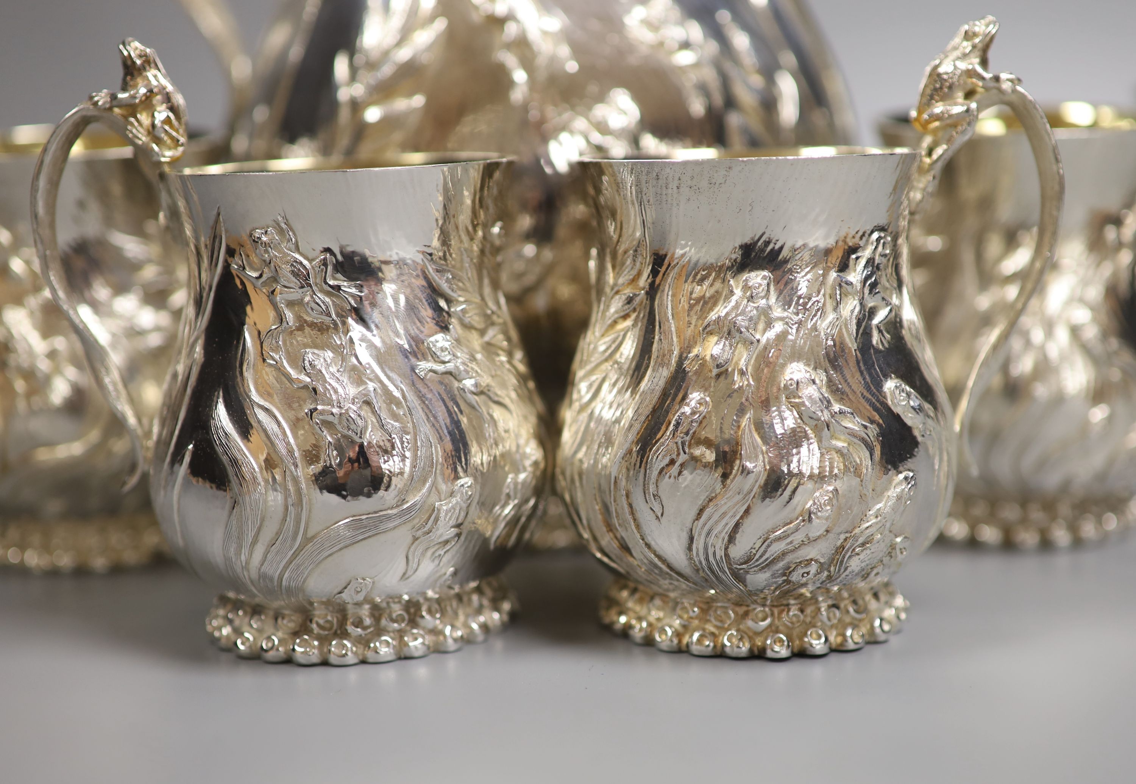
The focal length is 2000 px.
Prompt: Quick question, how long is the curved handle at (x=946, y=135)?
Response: 3.2 in

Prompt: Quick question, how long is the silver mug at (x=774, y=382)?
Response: 4.7 in

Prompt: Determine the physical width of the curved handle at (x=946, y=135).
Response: 1.0 in

